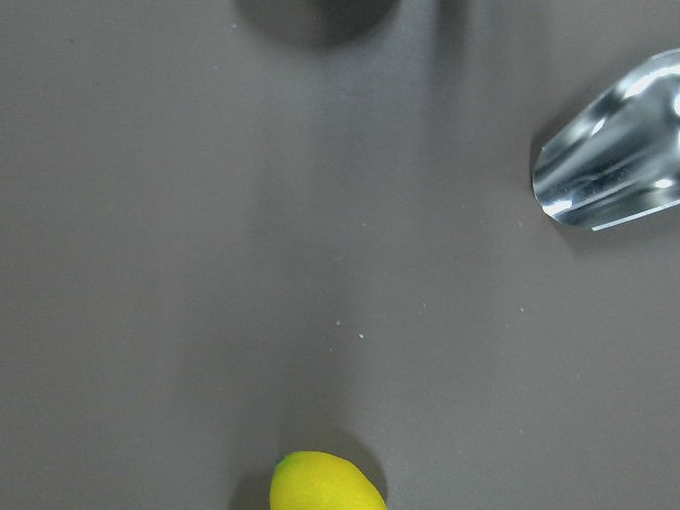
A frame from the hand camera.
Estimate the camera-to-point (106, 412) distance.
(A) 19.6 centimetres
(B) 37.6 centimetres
B
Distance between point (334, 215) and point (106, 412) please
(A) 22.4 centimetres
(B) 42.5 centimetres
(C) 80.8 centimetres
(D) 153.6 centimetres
A
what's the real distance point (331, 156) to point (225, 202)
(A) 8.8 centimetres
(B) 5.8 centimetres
A
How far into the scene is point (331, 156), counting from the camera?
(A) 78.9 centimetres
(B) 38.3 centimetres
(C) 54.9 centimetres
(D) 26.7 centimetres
B
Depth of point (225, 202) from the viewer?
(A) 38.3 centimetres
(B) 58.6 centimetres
A
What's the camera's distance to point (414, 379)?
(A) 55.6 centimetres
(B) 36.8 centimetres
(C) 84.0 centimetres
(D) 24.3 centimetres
B
